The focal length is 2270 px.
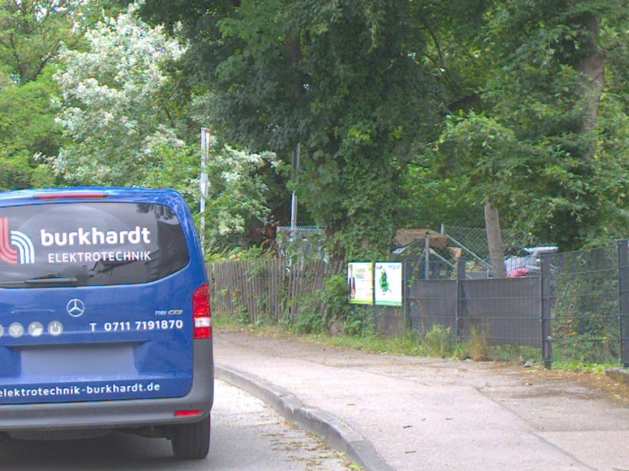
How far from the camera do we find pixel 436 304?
25572 mm

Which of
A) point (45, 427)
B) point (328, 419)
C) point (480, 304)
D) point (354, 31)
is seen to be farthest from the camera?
point (354, 31)

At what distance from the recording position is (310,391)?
19.1 meters

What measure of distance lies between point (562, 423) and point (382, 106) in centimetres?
1217

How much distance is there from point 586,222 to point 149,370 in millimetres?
10890

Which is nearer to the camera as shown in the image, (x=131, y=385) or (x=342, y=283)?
(x=131, y=385)

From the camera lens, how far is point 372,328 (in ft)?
91.2

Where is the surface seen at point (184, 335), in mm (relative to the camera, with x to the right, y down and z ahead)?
(-808, 620, 14074)

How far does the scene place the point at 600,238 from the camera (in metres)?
24.4

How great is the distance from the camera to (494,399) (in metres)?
18.0

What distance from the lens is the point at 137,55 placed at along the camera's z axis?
159ft

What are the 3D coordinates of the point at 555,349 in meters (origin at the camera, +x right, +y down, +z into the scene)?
(2.51, 1.18, 23.75)

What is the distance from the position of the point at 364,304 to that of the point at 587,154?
483cm

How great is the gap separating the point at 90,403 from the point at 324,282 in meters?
15.2

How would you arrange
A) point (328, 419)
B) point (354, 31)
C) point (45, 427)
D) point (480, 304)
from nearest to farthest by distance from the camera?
point (45, 427), point (328, 419), point (480, 304), point (354, 31)

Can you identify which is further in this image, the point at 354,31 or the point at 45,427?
the point at 354,31

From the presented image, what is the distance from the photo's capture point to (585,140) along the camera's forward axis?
2417 centimetres

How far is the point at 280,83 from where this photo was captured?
28.2m

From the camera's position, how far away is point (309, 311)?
29.4 metres

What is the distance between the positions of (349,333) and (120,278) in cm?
1343

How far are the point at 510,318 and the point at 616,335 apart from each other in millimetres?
1243

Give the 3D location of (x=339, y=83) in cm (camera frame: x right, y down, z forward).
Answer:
(31, -187, 2829)

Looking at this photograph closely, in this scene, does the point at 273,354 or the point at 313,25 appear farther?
the point at 313,25
